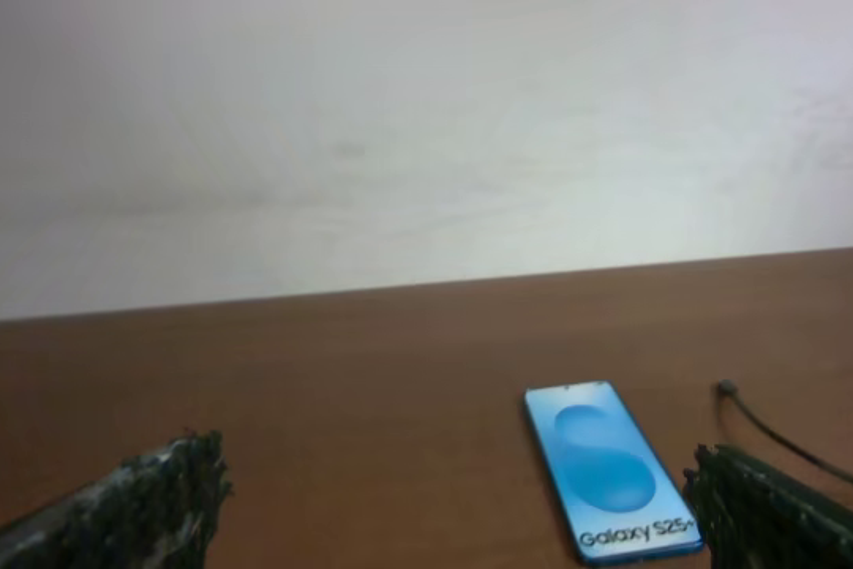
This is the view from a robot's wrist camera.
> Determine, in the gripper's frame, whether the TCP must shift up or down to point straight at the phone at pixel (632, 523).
Down.
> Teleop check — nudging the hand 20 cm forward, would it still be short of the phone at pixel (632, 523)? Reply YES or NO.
NO.
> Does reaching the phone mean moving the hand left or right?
right
